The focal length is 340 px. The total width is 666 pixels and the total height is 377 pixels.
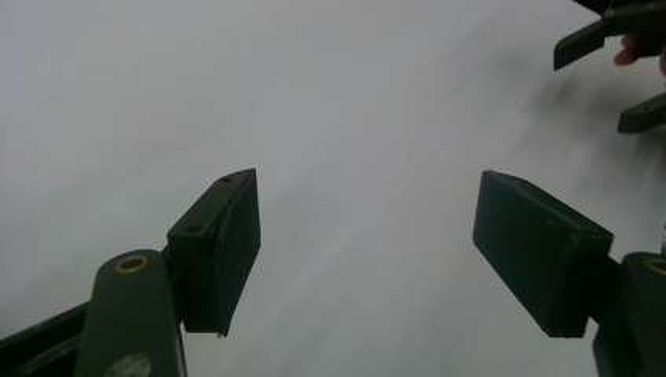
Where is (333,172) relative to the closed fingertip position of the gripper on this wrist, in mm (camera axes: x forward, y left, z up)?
(116, 9, 13)

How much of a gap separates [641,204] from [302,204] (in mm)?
271

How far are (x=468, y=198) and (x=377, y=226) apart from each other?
0.074 m

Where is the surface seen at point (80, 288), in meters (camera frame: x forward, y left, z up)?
(0.167, 0.125, -0.049)

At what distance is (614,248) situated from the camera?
242 mm

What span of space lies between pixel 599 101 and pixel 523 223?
336 mm

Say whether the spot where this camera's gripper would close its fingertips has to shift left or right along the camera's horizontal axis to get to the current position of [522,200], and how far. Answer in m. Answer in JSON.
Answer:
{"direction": "right", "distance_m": 0.037}

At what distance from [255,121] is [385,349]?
0.542ft

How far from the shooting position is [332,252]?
0.200 metres

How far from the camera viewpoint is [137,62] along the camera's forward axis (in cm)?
24.3

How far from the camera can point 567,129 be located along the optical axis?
298 millimetres

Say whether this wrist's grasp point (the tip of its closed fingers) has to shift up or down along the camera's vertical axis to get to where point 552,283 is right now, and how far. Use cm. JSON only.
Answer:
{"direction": "down", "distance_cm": 1.9}

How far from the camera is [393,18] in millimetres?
330

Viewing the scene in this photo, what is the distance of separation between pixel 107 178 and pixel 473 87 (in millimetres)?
290

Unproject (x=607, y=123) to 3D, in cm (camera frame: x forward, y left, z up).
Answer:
(31.3, -25.4, 6.1)

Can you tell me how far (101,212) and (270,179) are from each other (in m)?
0.095

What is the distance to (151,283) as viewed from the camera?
0.201 feet

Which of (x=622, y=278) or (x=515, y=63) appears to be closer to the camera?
(x=622, y=278)

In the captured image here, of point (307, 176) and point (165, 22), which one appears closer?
point (307, 176)

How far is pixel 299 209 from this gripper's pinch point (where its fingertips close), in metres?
0.103

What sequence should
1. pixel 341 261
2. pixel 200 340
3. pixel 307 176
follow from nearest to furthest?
pixel 200 340, pixel 341 261, pixel 307 176

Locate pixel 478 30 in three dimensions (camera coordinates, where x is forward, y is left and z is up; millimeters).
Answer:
(349, -149, 163)

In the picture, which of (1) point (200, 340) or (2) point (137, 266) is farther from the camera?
(1) point (200, 340)

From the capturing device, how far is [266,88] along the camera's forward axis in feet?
0.832

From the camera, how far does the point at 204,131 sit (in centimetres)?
22.5

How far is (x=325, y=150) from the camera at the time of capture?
0.774 feet

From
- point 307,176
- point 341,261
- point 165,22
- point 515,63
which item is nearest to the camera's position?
point 341,261
